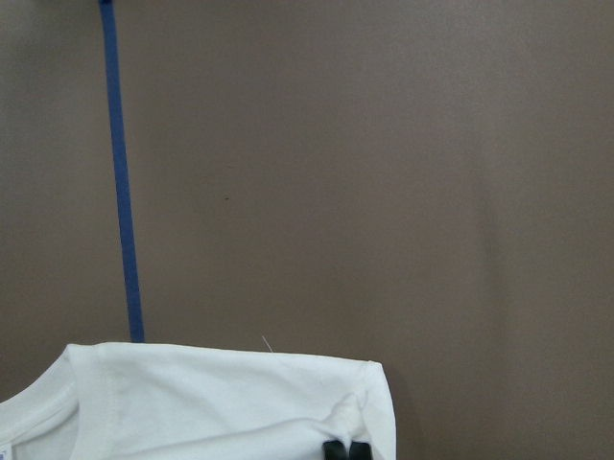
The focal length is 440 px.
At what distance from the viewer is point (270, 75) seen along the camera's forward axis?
0.295m

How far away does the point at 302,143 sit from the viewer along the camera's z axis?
28.8cm

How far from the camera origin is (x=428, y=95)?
276 mm

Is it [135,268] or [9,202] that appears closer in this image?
[135,268]

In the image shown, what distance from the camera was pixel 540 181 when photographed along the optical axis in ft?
0.860

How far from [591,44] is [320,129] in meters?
0.168

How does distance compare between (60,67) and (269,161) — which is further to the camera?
(60,67)

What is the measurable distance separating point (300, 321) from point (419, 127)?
0.142m

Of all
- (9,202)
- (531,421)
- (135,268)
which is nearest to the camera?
(531,421)

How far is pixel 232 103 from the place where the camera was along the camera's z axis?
0.298 metres

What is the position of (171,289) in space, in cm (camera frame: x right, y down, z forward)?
(-9.1, 4.1, 29.6)

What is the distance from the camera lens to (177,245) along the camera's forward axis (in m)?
0.298

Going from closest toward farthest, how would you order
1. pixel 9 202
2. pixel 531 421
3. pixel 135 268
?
pixel 531 421 → pixel 135 268 → pixel 9 202

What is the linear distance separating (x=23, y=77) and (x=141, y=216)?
5.69 inches

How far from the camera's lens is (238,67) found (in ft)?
0.981

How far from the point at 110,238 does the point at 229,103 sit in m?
0.124

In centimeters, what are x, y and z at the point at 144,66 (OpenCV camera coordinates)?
(-11.5, -11.4, 31.1)

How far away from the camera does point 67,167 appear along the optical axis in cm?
31.6

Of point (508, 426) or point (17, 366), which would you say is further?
point (17, 366)

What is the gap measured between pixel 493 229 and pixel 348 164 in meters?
0.096

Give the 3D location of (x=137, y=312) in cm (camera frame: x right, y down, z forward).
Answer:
(-11.5, 5.7, 29.9)

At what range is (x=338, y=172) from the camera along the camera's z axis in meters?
0.283

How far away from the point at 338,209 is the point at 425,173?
0.190 feet
